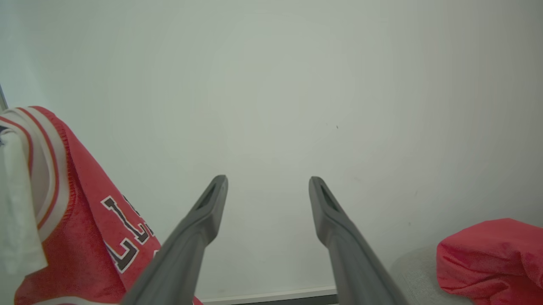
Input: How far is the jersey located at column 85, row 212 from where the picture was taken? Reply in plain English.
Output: Its depth is about 19.4 centimeters.
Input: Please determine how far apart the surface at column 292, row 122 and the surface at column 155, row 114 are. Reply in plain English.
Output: Looks like 45.3 centimeters.
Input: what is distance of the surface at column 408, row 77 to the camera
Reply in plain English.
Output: I'd estimate 54.3 centimeters.
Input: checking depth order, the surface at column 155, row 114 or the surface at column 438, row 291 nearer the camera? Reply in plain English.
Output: The surface at column 438, row 291, by the look of it.
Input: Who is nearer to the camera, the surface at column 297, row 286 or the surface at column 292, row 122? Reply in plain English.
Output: That's the surface at column 292, row 122.
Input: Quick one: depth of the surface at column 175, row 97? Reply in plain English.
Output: Looks like 66.0 centimeters.
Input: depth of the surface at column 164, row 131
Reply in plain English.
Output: That's 69.3 centimeters.
